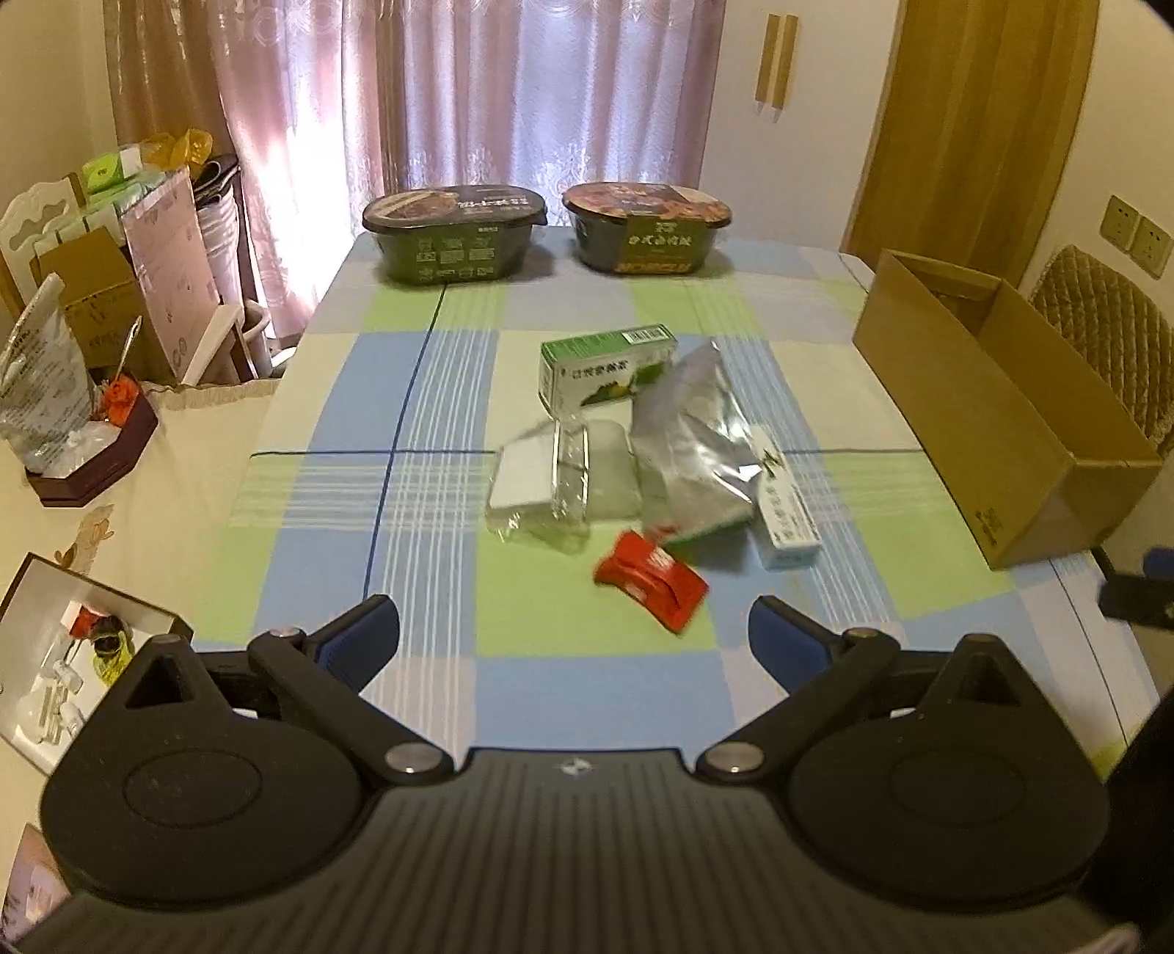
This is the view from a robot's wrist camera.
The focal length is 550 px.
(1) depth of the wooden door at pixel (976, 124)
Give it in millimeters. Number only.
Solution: 601
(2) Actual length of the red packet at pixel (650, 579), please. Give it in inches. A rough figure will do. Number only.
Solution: 3
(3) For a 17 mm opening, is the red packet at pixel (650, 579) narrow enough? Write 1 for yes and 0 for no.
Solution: 0
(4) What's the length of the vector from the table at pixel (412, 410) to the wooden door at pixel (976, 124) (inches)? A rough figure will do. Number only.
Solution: 39
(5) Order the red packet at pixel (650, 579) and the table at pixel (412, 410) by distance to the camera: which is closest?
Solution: red packet
